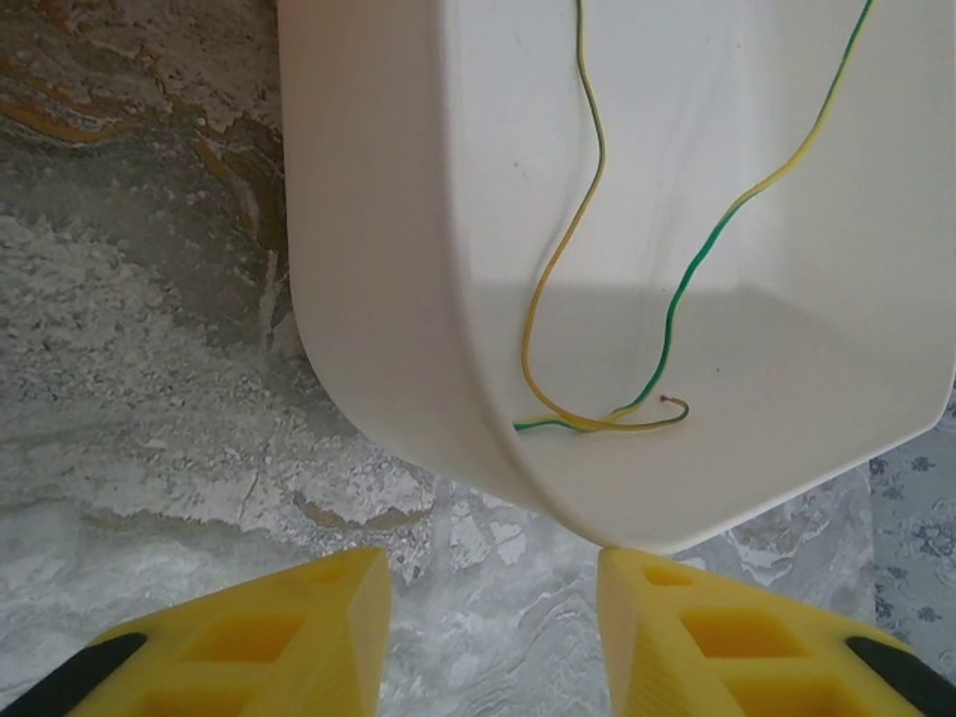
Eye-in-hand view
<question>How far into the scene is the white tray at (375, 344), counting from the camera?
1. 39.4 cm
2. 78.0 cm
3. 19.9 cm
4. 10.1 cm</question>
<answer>4</answer>
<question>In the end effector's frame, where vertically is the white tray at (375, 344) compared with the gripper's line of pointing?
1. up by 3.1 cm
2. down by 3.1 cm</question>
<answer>1</answer>
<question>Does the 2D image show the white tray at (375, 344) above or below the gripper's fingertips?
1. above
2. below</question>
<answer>1</answer>
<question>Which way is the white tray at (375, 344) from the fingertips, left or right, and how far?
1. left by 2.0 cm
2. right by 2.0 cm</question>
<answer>1</answer>
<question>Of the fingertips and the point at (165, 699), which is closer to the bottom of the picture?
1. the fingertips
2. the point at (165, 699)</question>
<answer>2</answer>
